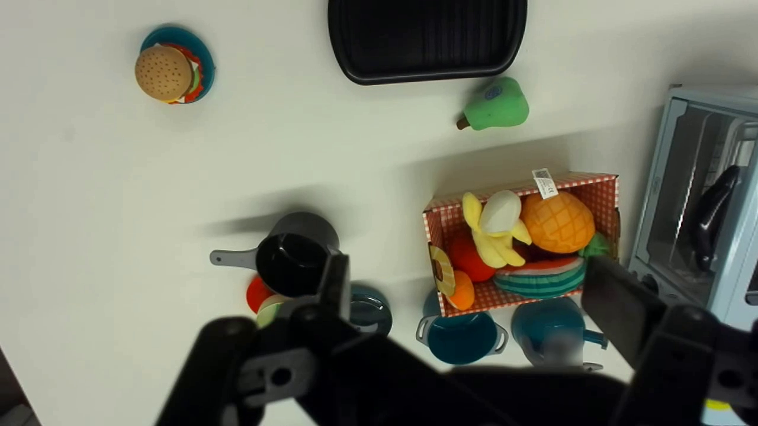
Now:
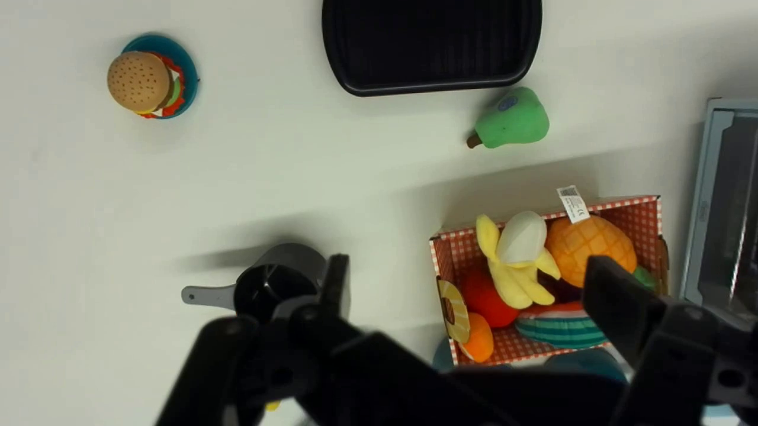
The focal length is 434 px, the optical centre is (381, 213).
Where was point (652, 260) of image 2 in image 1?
[608, 227]
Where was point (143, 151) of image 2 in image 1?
[167, 132]
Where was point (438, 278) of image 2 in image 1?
[429, 243]
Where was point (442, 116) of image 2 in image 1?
[435, 101]
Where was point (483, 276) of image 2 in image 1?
[467, 239]
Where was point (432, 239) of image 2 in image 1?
[425, 212]
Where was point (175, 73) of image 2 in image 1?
[194, 64]
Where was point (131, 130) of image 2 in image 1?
[155, 113]
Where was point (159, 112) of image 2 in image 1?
[182, 99]
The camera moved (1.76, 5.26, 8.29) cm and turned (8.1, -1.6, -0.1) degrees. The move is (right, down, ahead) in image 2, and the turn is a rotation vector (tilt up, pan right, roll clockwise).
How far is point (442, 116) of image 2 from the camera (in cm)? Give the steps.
Same point in image 1: (435, 101)
Lens distortion: small
Without the rotation = (435, 101) rotated by (-8.1, 1.6, 0.1) degrees = (446, 164)
Shift in y = 164 - 116 = 48 px
Pixels from centre = 164 - 213 = -49 px
Depth = (focal length · move down - pixels from centre · move ahead) / shift = (434 · 5.26 - (-49) · 8.29) / 48 = (2282.84 - (-406.21)) / 48 = 2689.05 / 48 = 56.0 cm
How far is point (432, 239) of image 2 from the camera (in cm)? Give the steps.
Same point in image 1: (425, 212)
Lens distortion: small
Without the rotation = (425, 212) rotated by (-8.1, 1.6, 0.1) degrees = (438, 274)
Shift in y = 274 - 239 = 35 px
Pixels from centre = 274 - 213 = 61 px
Depth = (focal length · move down - pixels from centre · move ahead) / shift = (434 · 5.26 - 61 · 8.29) / 35 = (2282.84 - 505.69) / 35 = 1777.15 / 35 = 50.8 cm
